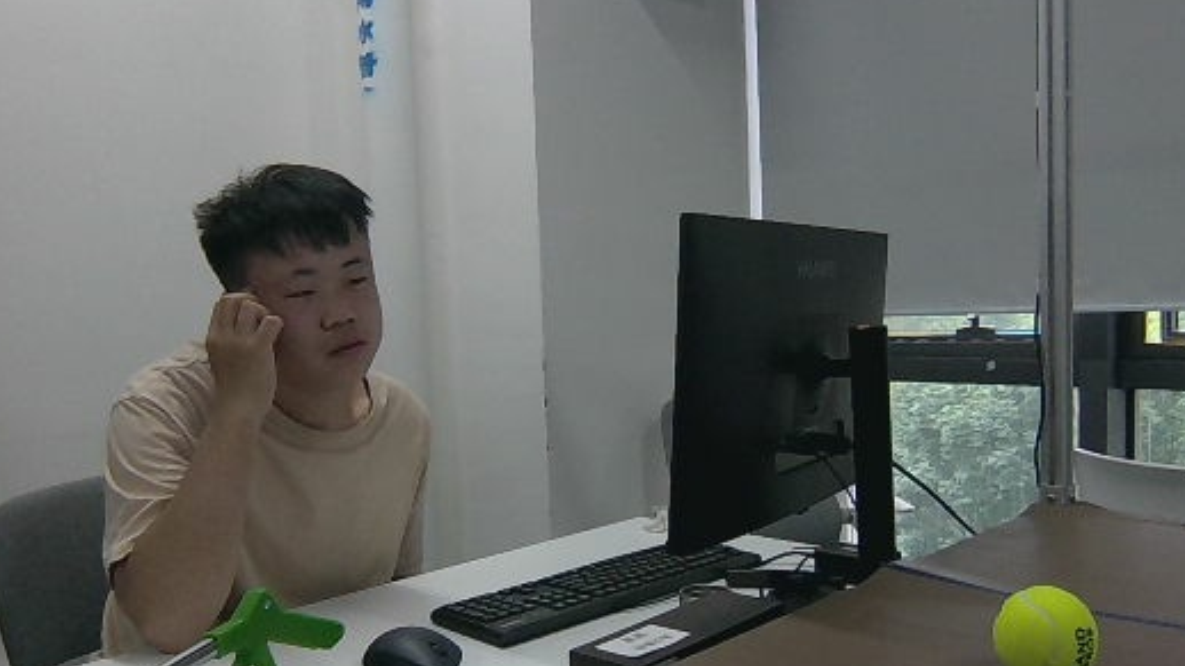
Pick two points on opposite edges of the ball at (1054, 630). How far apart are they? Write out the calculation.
Physical size ≈ 6.7 cm
Edge pixels: (1000, 658), (1090, 613)
Size in the image = √((1090 - 1000)² + (658 - 613)²) = 101 px
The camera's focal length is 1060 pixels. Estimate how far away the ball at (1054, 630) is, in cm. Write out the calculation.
Depth = focal length · physical size / size in the image = 1060 · 6.7 / 101 = 70.3 cm
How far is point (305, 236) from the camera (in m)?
1.21
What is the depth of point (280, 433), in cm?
130.3
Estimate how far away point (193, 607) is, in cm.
115.5
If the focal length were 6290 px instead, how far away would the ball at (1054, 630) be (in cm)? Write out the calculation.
Depth = focal length · physical size / size in the image = 6290 · 6.7 / 101 = 417.3 cm
